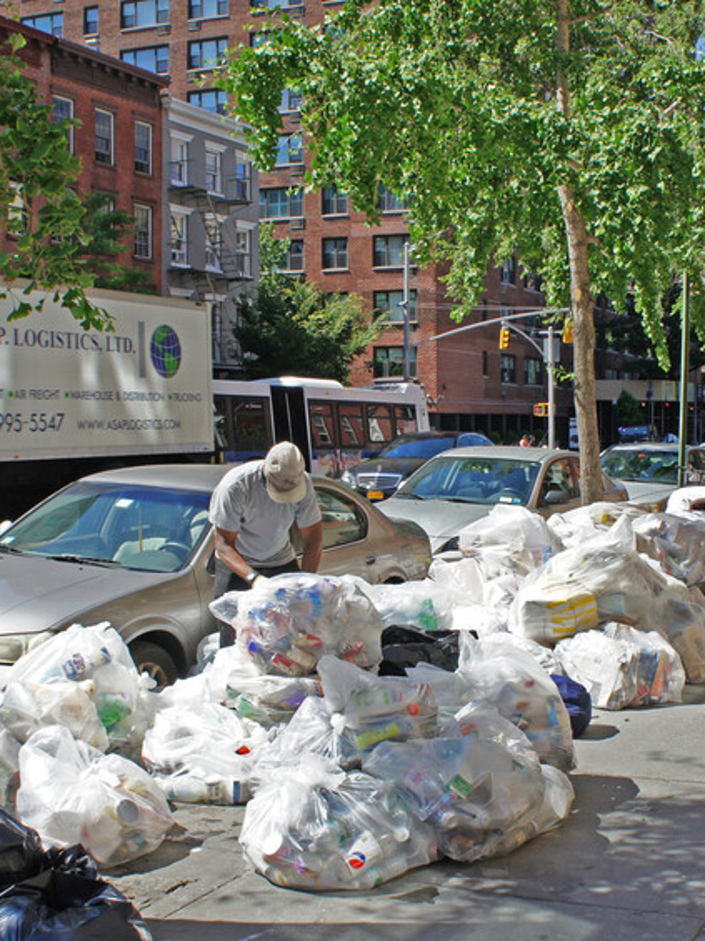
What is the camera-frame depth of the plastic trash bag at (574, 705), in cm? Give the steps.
Edge pixels: (555, 673), (579, 738)
Actual size across the view ~ 37.8 cm
Apparent size = sqrt((579 - 555)**2 + (738 - 673)**2) = 69 px
Focal length ~ 1200 px
Distance = focal length * actual size / apparent size = 1200 * 37.8 / 69 = 657.4 cm
